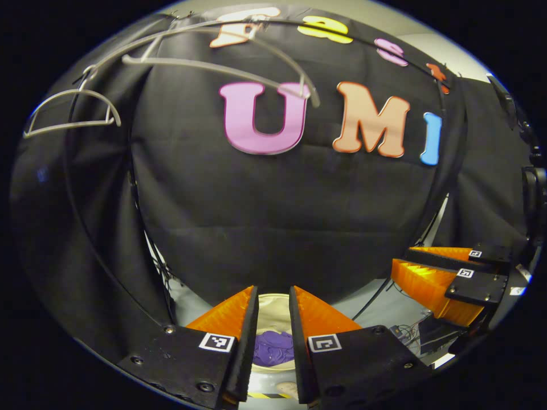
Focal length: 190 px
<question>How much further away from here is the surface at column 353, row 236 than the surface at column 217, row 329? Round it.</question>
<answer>Just about 30 centimetres.</answer>
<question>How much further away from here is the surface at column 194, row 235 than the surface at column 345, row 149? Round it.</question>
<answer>Just about 6 centimetres.</answer>
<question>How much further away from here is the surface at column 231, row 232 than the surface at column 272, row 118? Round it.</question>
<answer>Just about 9 centimetres.</answer>
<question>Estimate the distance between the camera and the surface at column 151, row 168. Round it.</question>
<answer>The camera is 28 centimetres from the surface at column 151, row 168.</answer>
